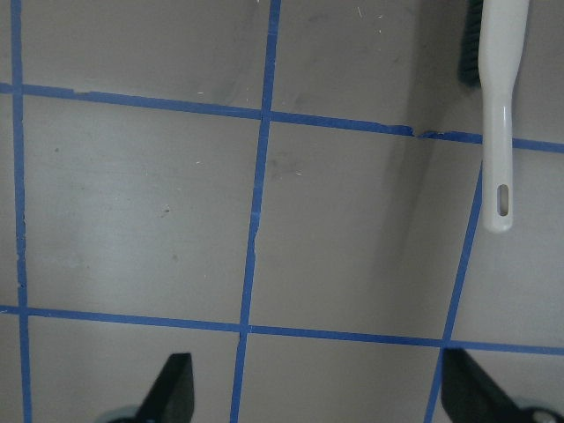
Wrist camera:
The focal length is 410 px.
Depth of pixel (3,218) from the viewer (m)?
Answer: 0.427 m.
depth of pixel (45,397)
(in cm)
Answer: 48.2 cm.
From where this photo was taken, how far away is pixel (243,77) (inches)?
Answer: 15.9 in.
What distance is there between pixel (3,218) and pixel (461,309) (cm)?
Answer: 51.3 cm.
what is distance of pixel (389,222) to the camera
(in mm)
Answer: 445 mm.
